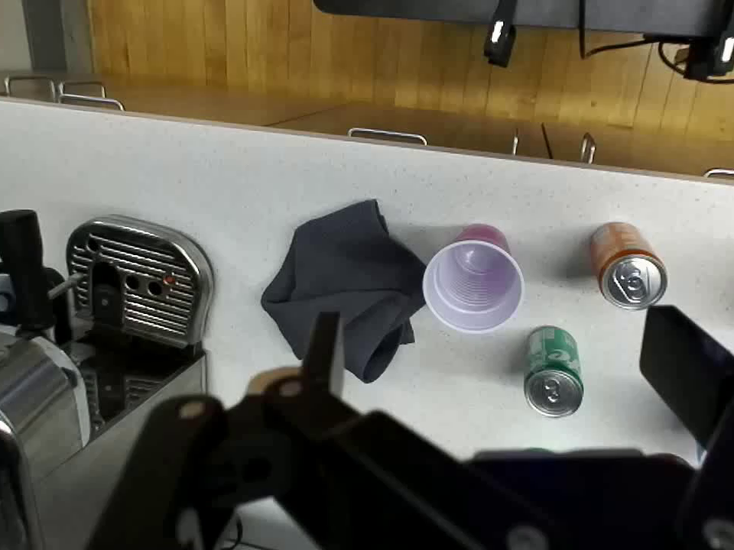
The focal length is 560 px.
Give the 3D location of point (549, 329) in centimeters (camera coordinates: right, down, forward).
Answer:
(20.6, 6.2, 62.5)

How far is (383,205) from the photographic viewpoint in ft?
2.086

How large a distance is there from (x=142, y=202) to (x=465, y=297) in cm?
42.4

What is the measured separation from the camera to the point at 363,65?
156.3 cm

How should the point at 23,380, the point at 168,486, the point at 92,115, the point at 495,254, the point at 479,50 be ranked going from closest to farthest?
the point at 168,486
the point at 23,380
the point at 495,254
the point at 92,115
the point at 479,50

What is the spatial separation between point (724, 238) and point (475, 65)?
3.489 feet

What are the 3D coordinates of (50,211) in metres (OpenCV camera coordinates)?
(-0.416, -0.083, 0.756)

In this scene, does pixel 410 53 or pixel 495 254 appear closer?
pixel 495 254

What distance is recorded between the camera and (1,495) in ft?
1.525

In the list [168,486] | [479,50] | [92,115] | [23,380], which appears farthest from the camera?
[479,50]

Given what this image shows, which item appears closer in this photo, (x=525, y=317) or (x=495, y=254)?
(x=495, y=254)

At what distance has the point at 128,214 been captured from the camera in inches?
28.55

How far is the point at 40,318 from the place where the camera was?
53.1 centimetres

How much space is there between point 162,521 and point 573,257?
1.893 feet

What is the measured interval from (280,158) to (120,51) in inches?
56.21

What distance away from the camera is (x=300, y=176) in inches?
25.44

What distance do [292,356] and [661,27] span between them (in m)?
0.563

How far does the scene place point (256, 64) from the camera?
1.664 m

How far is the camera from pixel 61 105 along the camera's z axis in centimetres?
70.9

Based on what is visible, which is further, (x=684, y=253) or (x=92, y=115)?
(x=92, y=115)

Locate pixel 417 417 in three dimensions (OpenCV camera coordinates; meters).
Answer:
(0.064, 0.181, 0.710)

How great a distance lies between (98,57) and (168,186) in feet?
4.538

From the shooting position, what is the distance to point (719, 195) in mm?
543
